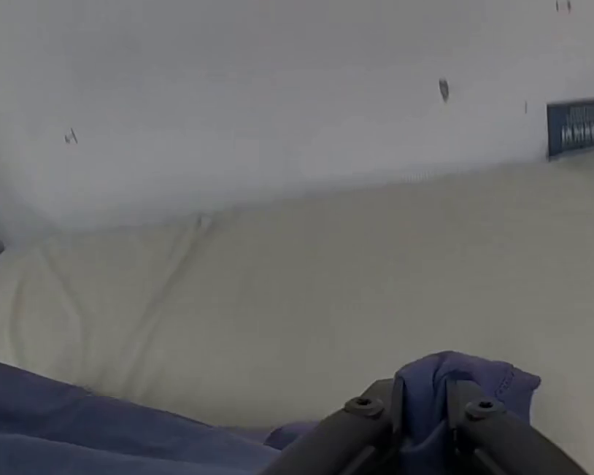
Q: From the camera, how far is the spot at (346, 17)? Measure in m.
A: 0.751 m
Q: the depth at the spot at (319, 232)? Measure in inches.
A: 29.7 in
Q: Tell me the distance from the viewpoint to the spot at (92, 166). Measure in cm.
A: 108.0 cm
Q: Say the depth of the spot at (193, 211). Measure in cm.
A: 106.5 cm
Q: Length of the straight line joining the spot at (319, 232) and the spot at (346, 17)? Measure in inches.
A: 16.9 in
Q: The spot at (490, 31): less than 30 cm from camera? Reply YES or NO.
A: NO
